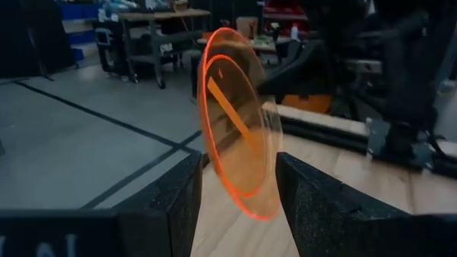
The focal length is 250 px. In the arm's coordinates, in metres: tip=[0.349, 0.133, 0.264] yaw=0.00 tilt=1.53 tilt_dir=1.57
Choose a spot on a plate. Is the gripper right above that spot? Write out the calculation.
Plate: pixel (237, 128)
Going straight down, the gripper lands: below the image
Offset right in the image ≈ 0.004 m
Offset up in the image ≈ 0.100 m
Image right, in the arm's axes = (cos(yaw), sin(yaw)) = (cos(0.00), sin(0.00)) = (1.000, 0.000)
Image up, in the arm's axes = (-sin(yaw), cos(yaw)) = (0.000, 1.000)
Move = offset right * image right + offset up * image up = 0.004 * (1.000, 0.000) + 0.100 * (0.000, 1.000) = (0.004, 0.100) m
Goal = tip + move = (0.349, 0.133) + (0.004, 0.100) = (0.353, 0.233) m
Length of the move = sqrt(0.004^2 + 0.100^2) = 0.100 m
Lined up (within 0.02 m)? 0.100 >= 0.02, so no
